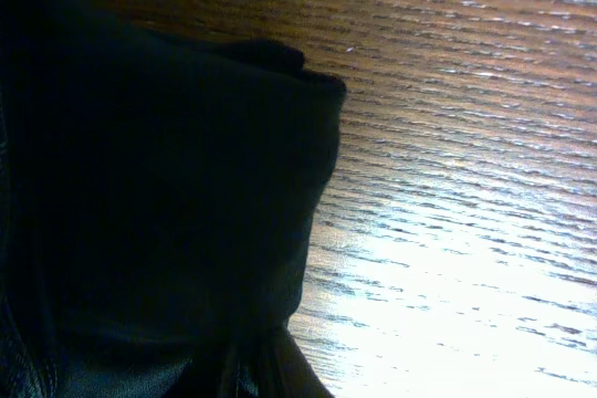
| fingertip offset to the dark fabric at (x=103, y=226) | 3.4 centimeters to the left / 3.0 centimeters up / 0.2 centimeters forward |
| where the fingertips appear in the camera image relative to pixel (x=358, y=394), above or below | above |
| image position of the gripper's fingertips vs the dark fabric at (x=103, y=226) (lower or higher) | lower |
